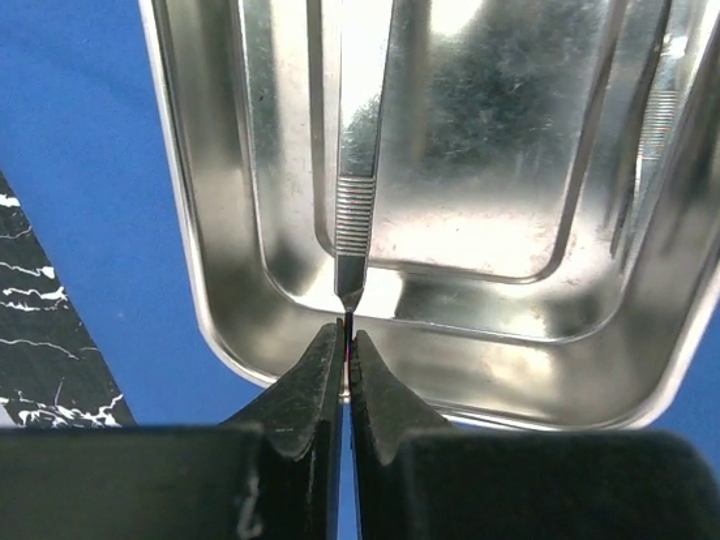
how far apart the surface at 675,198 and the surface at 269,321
5.9in
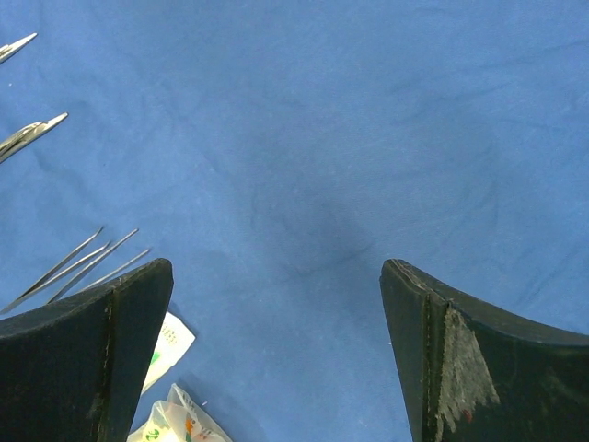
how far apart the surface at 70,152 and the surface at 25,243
3.4in
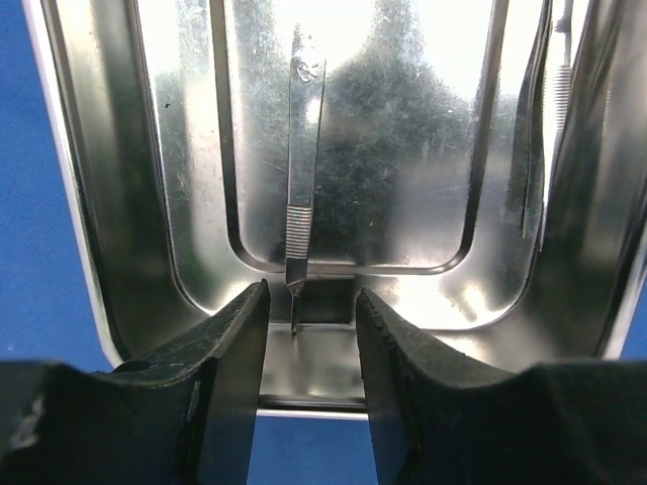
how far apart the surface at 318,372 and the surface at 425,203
2.9in
